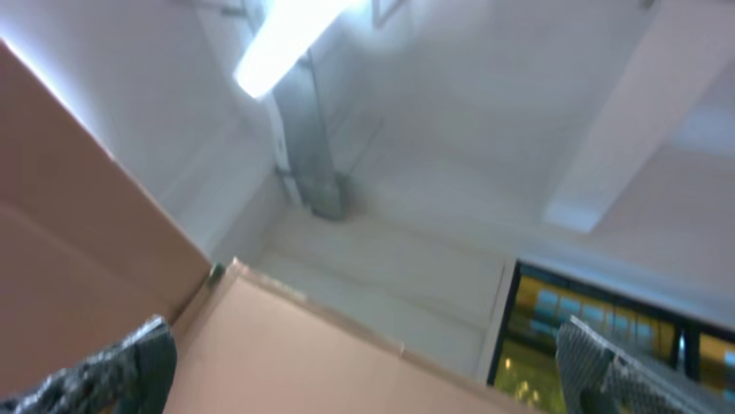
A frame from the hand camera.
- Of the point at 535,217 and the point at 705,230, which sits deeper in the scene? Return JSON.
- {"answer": "point at 535,217"}
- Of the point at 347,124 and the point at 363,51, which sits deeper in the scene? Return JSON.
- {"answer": "point at 347,124"}
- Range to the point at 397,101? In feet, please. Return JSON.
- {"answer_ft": 7.5}
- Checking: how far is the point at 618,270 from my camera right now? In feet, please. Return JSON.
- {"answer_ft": 7.4}
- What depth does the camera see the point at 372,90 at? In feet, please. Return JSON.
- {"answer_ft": 7.5}
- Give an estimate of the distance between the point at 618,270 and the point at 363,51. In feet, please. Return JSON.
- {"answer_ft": 6.6}
